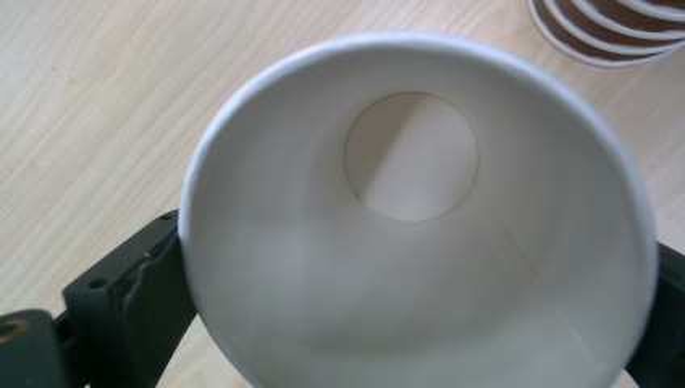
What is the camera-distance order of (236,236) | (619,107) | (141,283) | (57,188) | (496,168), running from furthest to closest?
(57,188), (619,107), (496,168), (236,236), (141,283)

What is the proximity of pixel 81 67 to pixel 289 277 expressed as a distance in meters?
0.19

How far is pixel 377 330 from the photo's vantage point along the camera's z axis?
0.315 feet

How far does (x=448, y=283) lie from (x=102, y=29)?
222mm

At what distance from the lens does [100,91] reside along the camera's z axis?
19.3cm

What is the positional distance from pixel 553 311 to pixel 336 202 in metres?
0.08

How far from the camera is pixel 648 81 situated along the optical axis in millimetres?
168

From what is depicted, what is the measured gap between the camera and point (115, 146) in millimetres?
191

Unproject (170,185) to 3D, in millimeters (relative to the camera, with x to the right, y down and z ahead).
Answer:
(-93, -5, 189)

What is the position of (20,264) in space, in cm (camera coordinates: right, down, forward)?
(-18.1, 3.9, 19.5)

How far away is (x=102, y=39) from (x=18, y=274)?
13.9 cm

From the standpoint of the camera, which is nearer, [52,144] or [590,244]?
[590,244]

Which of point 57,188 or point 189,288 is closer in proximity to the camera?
point 189,288

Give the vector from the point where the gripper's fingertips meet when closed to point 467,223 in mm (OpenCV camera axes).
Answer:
(34, 3, 8)

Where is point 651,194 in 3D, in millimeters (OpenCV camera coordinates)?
(148, 0, 167)

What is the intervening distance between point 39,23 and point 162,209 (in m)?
0.13

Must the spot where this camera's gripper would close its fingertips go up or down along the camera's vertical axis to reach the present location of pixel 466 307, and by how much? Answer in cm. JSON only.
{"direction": "down", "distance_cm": 2.3}

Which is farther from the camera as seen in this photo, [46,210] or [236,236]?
[46,210]

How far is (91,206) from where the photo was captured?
0.630ft

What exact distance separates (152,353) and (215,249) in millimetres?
23

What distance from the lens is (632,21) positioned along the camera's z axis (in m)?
0.14

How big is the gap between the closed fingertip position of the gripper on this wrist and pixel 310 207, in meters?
0.02

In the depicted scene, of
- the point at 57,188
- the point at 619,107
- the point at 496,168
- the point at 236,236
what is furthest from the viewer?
the point at 57,188

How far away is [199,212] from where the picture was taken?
72 millimetres

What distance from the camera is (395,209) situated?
148 mm

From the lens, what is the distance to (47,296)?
7.62 inches

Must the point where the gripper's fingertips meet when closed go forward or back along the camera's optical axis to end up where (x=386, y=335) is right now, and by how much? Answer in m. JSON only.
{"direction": "back", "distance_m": 0.019}
